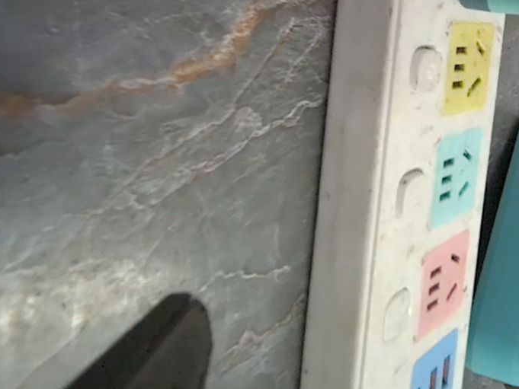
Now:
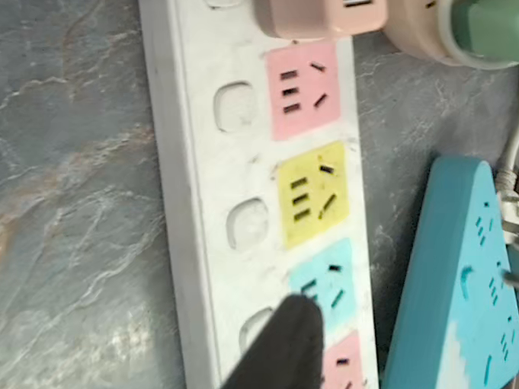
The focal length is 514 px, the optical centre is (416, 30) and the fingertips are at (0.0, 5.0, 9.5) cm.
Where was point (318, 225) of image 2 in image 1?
[465, 102]
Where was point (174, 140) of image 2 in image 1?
out of view
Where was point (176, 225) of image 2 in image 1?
[355, 62]
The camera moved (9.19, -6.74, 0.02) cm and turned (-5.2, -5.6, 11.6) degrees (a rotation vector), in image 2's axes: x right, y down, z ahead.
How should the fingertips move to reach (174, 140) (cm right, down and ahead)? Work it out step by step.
Match in image 1: out of view, so can't triangulate
Depth by eye: about 17.5 cm
Right of the camera: about -8.2 cm
Down from the camera: about 3.5 cm
Offset = (right, down, depth) - fingertips = (-8.2, 3.5, 17.5) - (0.0, 5.0, 9.5) = (-8.2, -1.5, 8.0) cm
Would the fingertips close on that exact spot? no
